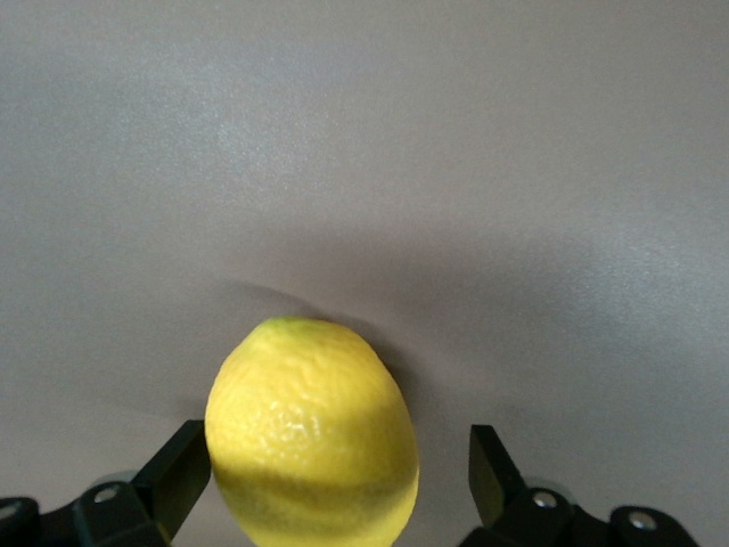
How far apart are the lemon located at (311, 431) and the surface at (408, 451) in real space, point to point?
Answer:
~0.035 m.
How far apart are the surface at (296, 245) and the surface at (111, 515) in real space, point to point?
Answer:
~0.099 m.
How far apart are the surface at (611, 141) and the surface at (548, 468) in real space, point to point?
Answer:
~0.132 m.
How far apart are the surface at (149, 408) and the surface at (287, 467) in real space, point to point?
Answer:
~0.086 m.
